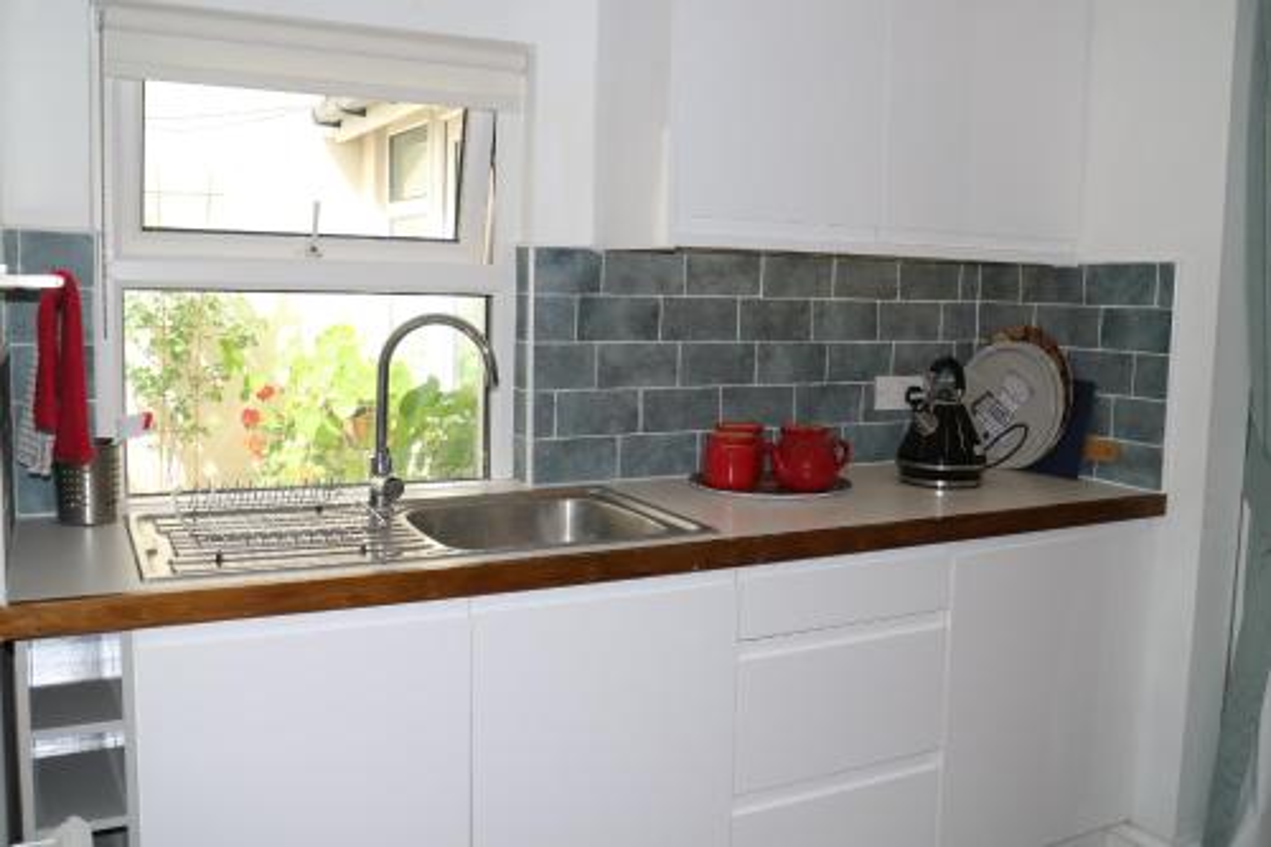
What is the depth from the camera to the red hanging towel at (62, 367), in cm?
195.2
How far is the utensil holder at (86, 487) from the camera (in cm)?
214.5
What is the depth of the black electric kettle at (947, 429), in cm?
278.3
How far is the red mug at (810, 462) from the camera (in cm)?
263.7
